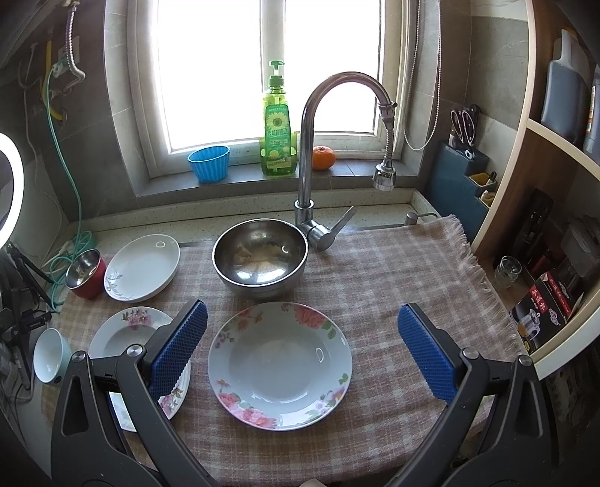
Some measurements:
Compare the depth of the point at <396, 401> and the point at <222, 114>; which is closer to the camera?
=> the point at <396, 401>
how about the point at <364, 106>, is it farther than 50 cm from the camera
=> yep
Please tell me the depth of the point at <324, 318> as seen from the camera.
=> around 30.2 cm
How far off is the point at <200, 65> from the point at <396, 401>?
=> around 82.1 cm
